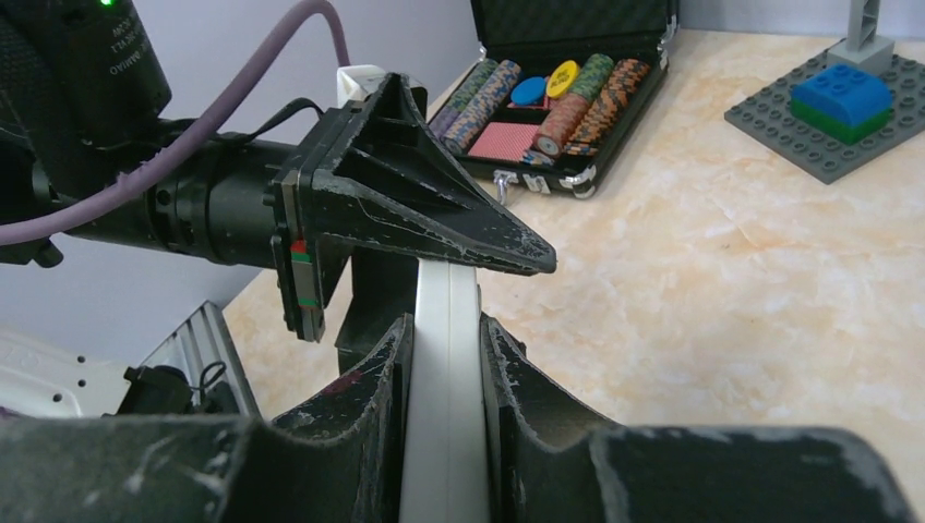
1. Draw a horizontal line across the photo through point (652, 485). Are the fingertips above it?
Yes.
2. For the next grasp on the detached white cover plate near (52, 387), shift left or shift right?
Left.
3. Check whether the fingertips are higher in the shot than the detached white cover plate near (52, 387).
Yes.
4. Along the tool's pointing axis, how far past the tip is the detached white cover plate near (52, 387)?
0.098 m.
